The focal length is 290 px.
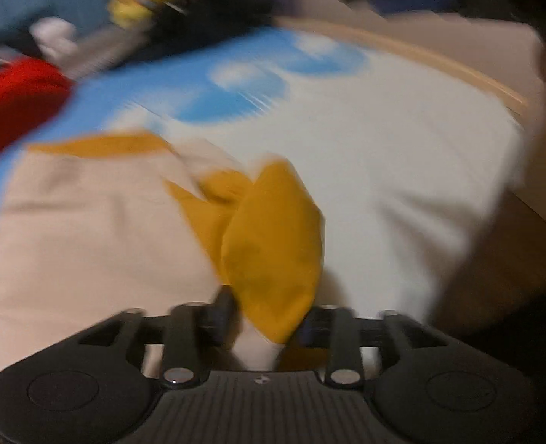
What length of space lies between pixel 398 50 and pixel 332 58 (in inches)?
8.11

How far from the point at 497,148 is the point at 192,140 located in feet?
1.810

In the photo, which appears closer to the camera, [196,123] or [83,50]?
[196,123]

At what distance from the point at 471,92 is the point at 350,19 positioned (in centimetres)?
80.1

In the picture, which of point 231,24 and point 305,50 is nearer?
point 305,50

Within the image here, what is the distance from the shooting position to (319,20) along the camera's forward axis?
1.162m

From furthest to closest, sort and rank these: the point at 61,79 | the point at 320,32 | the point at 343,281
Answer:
1. the point at 320,32
2. the point at 61,79
3. the point at 343,281

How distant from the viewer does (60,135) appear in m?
0.575

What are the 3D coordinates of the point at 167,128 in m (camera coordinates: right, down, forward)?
(-0.200, -0.178, 0.490)

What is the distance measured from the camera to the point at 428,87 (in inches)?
21.72

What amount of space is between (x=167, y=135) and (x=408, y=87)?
53.2 cm

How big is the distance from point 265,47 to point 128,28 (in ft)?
2.640

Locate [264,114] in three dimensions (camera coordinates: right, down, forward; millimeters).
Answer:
(-14, -192, 480)

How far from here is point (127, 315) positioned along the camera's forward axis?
0.087m

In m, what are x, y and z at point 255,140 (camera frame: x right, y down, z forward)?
(-0.027, -0.126, 0.426)

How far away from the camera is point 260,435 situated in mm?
42

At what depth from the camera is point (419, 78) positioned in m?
0.590

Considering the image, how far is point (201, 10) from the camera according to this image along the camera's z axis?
2.644ft

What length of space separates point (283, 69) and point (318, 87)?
0.151 meters

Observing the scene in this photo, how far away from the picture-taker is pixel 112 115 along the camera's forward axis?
1.923ft

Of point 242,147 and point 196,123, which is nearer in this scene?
point 242,147

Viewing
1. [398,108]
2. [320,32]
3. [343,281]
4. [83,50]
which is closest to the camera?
[343,281]

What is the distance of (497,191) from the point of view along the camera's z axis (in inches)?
12.45
